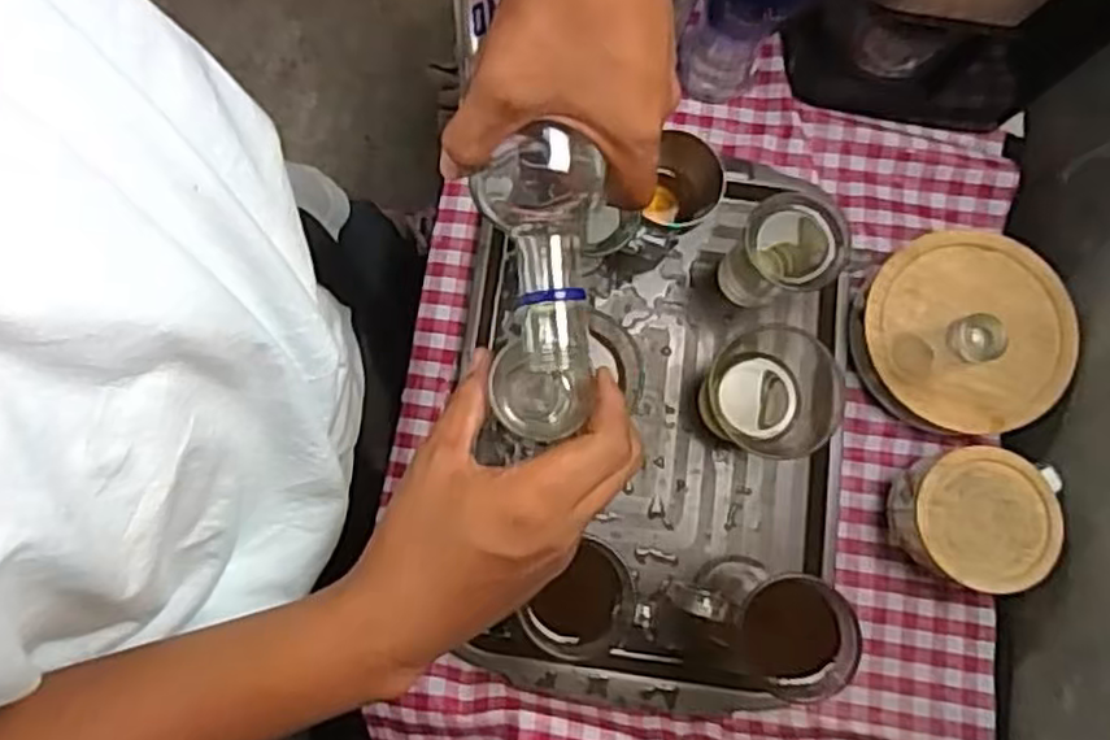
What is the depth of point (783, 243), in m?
0.64
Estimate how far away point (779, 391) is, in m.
0.63
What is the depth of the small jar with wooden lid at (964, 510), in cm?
64.6
